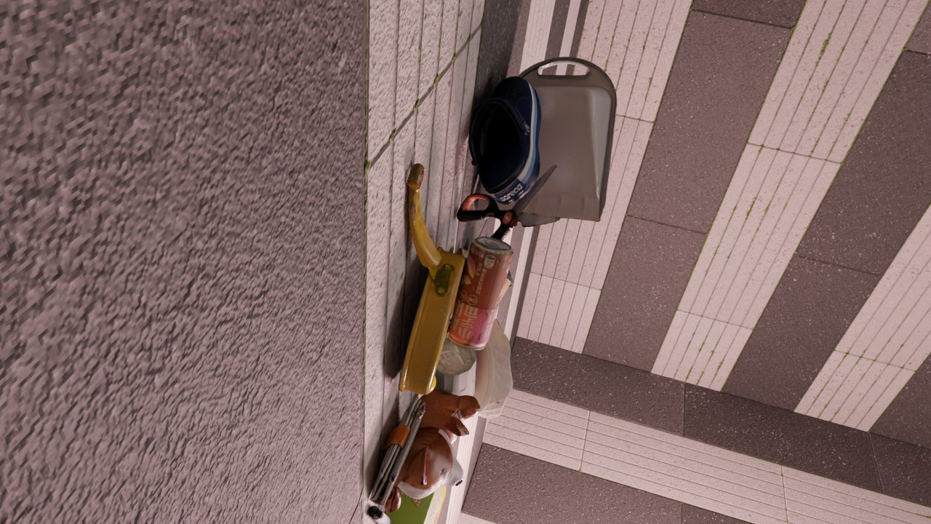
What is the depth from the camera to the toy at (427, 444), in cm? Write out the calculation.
Edge pixels: (438, 389), (395, 512)
Actual span across the view ~ 20.5 cm
Apparent span = sqrt((438 - 395)**2 + (512 - 389)**2) = 130 px
Focal length ~ 670 px
Distance = focal length * actual span / apparent span = 670 * 20.5 / 130 = 105.7 cm
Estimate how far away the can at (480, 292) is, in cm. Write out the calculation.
Edge pixels: (495, 237), (465, 347)
Actual span across the view ~ 15.4 cm
Apparent span = sqrt((495 - 465)**2 + (347 - 237)**2) = 114 px
Distance = focal length * actual span / apparent span = 670 * 15.4 / 114 = 90.5 cm
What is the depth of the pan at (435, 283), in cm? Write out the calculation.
Edge pixels: (422, 165), (415, 394)
Actual span across the view ~ 28.3 cm
Apparent span = sqrt((422 - 415)**2 + (394 - 165)**2) = 229 px
Distance = focal length * actual span / apparent span = 670 * 28.3 / 229 = 82.8 cm
